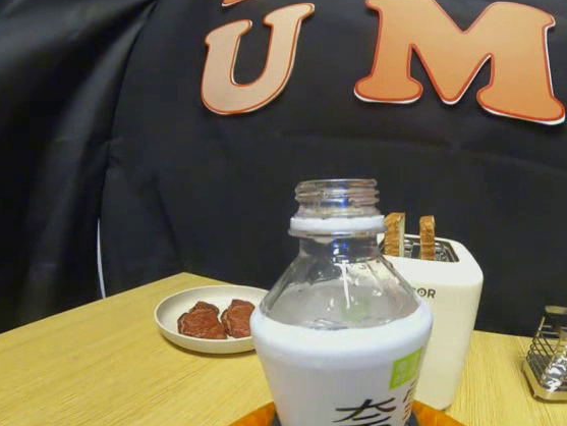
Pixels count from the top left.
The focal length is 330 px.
Which lies at the greater depth: the spot at pixel [94, 254] or the spot at pixel [214, 299]? Format: JSON
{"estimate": "spot at pixel [94, 254]"}
What depth does the camera see the spot at pixel [490, 169] at in millimetres? Format: JSON
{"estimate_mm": 407}
Of the spot at pixel [159, 202] and the spot at pixel [555, 113], is the latter farther from the camera? Format: JSON
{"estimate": false}
What distance separates the spot at pixel [528, 275] from the camera in millimetres? Format: JSON
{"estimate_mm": 375}
How far away from the viewer does the spot at pixel [493, 93] sit in millimetres? Format: JSON
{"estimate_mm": 393}
Taking depth into account, what's the distance between the spot at pixel [159, 202] and the spot at pixel [555, 113] in millimetres? Format: JSON
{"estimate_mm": 853}
how far apart the spot at pixel [94, 254] and the spot at pixel [214, 299]
(in millimetres) Format: JSON
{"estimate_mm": 680}
